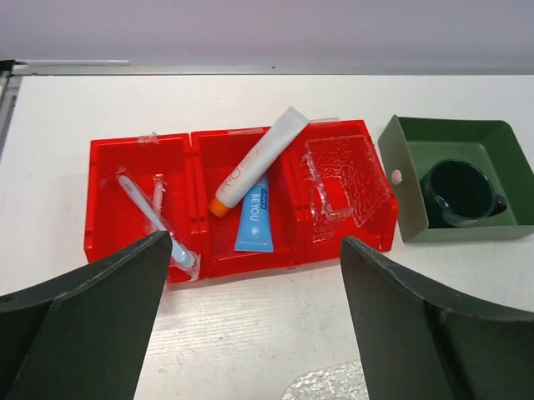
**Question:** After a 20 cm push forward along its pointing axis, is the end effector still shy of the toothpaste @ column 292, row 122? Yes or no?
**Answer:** Yes.

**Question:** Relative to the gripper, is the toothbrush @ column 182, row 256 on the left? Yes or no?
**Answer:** Yes.

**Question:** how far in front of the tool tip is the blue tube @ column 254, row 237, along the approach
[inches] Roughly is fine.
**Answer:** 5

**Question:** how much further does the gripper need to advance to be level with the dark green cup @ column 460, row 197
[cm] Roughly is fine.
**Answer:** 22

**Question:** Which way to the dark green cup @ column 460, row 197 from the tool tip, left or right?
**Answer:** right

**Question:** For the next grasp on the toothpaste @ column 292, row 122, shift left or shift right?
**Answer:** right

